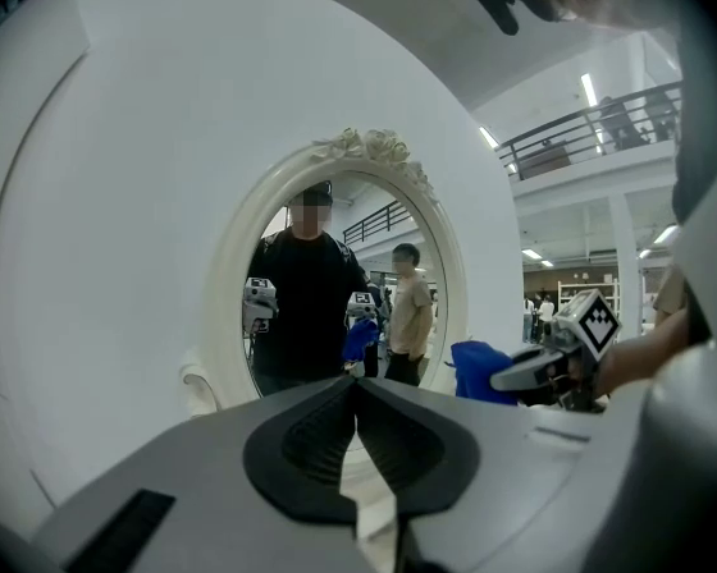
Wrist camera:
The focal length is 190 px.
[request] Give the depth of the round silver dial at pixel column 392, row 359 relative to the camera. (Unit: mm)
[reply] can't see any round silver dial
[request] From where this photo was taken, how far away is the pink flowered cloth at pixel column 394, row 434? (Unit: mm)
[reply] can't see any pink flowered cloth
